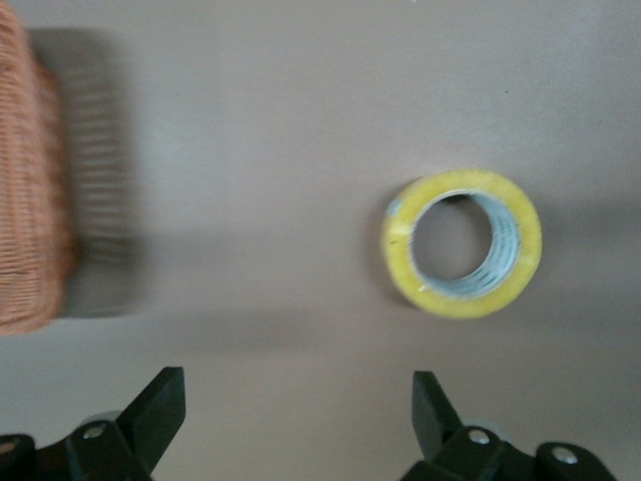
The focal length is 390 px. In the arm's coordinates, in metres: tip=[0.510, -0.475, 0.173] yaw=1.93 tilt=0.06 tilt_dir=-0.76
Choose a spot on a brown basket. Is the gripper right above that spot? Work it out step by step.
Brown basket: at (36, 245)
Going straight down, the gripper lands at: (323, 292)
Gap right in the picture ≈ -0.204 m
Gap up in the picture ≈ 0.052 m
Picture right, in the arm's axes = (cos(yaw), sin(yaw)) = (cos(1.93), sin(1.93)) = (-0.352, 0.936)
Picture up, in the arm's axes = (-sin(yaw), cos(yaw)) = (-0.936, -0.352)
Move = gap right × picture right + gap up × picture up = -0.204 × (-0.352, 0.936) + 0.052 × (-0.936, -0.352) = (0.023, -0.209) m
New position = tip + move = (0.510, -0.475) + (0.023, -0.209) = (0.533, -0.684) m
Distance to move = √(0.023² + (-0.209)²) = 0.210 m
Lined up (within 0.02 m)? 0.210 ≥ 0.02, so no
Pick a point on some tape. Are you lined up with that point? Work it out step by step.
Tape: at (482, 293)
Going straight down, the gripper lands at: (323, 292)
Gap right in the picture ≈ 0.120 m
Gap up in the picture ≈ 0.009 m
Picture right, in the arm's axes = (cos(yaw), sin(yaw)) = (cos(1.93), sin(1.93)) = (-0.352, 0.936)
Picture up, in the arm's axes = (-sin(yaw), cos(yaw)) = (-0.936, -0.352)
Move = gap right × picture right + gap up × picture up = 0.120 × (-0.352, 0.936) + 0.009 × (-0.936, -0.352) = (-0.051, 0.109) m
New position = tip + move = (0.510, -0.475) + (-0.051, 0.109) = (0.459, -0.366) m
Distance to move = √((-0.051)² + 0.109²) = 0.120 m
Lined up (within 0.02 m)? 0.120 ≥ 0.02, so no
